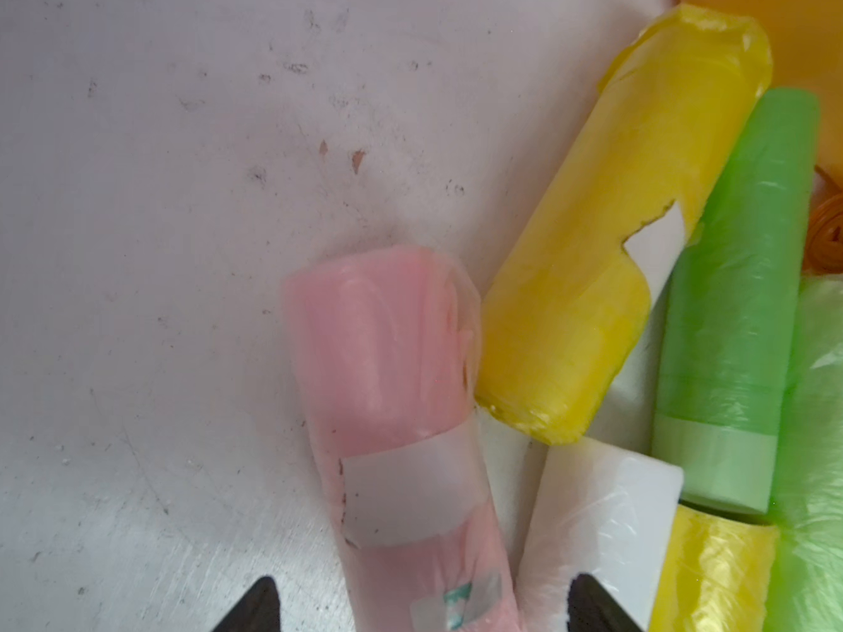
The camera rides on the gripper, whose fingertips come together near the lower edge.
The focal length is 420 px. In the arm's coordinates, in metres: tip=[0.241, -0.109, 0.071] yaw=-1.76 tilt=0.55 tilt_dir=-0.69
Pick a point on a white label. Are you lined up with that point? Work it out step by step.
White label: at (414, 489)
Where the gripper would land: (401, 569)
Gap right in the picture: about 0.003 m
Gap up in the picture: about 0.021 m
Picture right, in the arm's axes = (cos(yaw), sin(yaw)) = (cos(-1.76), sin(-1.76)) = (-0.188, -0.982)
Picture up, in the arm's axes = (-sin(yaw), cos(yaw)) = (0.982, -0.188)
Move = gap right * picture right + gap up * picture up = 0.003 * (-0.188, -0.982) + 0.021 * (0.982, -0.188) = (0.020, -0.007) m
Target = tip + move = (0.241, -0.109) + (0.020, -0.007) = (0.261, -0.116) m
Length of the move = sqrt(0.020^2 + (-0.007)^2) = 0.021 m
Lined up (within 0.02 m)? 0.021 >= 0.02, so no
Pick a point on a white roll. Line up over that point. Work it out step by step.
White roll: at (608, 492)
Where the gripper would land: (401, 569)
Gap right in the picture: about 0.072 m
Gap up in the picture: about 0.012 m
Picture right, in the arm's axes = (cos(yaw), sin(yaw)) = (cos(-1.76), sin(-1.76)) = (-0.188, -0.982)
Picture up, in the arm's axes = (-sin(yaw), cos(yaw)) = (0.982, -0.188)
Move = gap right * picture right + gap up * picture up = 0.072 * (-0.188, -0.982) + 0.012 * (0.982, -0.188) = (-0.002, -0.073) m
Target = tip + move = (0.241, -0.109) + (-0.002, -0.073) = (0.239, -0.182) m
Length of the move = sqrt((-0.002)^2 + (-0.073)^2) = 0.073 m
Lined up already (within 0.02 m)? 0.073 >= 0.02, so no
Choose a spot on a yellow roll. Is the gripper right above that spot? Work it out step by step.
Yellow roll: at (583, 274)
Where the gripper would land: (401, 569)
Gap right in the picture: about 0.058 m
Gap up in the picture: about 0.076 m
Picture right, in the arm's axes = (cos(yaw), sin(yaw)) = (cos(-1.76), sin(-1.76)) = (-0.188, -0.982)
Picture up, in the arm's axes = (-sin(yaw), cos(yaw)) = (0.982, -0.188)
Move = gap right * picture right + gap up * picture up = 0.058 * (-0.188, -0.982) + 0.076 * (0.982, -0.188) = (0.064, -0.071) m
Target = tip + move = (0.241, -0.109) + (0.064, -0.071) = (0.305, -0.180) m
Length of the move = sqrt(0.064^2 + (-0.071)^2) = 0.096 m
Lined up (within 0.02 m)? 0.096 >= 0.02, so no
